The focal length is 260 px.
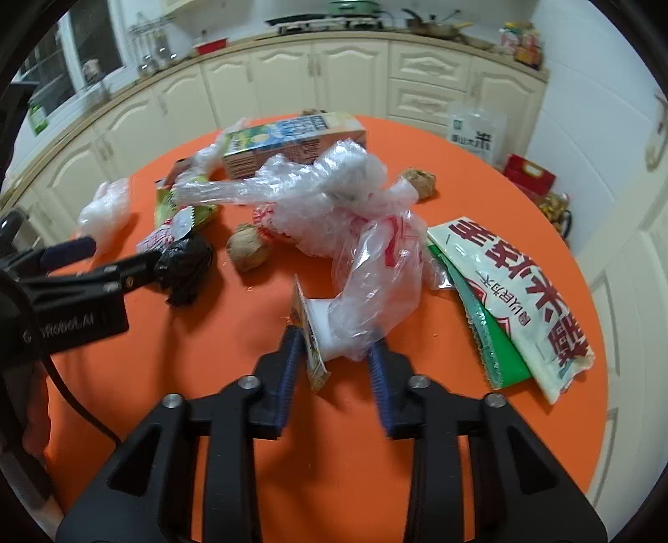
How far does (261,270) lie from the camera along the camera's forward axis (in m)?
0.143

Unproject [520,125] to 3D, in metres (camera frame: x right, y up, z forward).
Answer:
(0.949, 0.723, 0.875)

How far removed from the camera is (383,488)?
0.075 metres

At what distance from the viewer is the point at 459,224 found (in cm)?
14.9

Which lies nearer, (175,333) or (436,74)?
(175,333)

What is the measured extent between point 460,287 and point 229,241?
0.411ft

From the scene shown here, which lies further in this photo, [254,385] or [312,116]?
[312,116]

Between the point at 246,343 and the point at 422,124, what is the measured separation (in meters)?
1.385

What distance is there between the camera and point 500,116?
0.878 meters

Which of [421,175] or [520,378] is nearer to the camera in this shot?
[520,378]

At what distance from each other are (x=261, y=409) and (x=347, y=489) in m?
0.057

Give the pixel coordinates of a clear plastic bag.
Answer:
(368,284)

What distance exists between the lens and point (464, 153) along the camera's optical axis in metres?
0.208

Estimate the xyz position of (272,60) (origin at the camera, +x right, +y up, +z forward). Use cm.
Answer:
(-32.7, 115.8, 104.4)

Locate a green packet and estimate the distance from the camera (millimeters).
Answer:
(507,360), 94 millimeters

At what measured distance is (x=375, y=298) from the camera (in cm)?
9.6

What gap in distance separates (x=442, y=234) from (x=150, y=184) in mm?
295

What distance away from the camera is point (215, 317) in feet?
0.417

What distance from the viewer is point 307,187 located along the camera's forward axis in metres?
0.103

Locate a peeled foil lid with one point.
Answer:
(307,332)
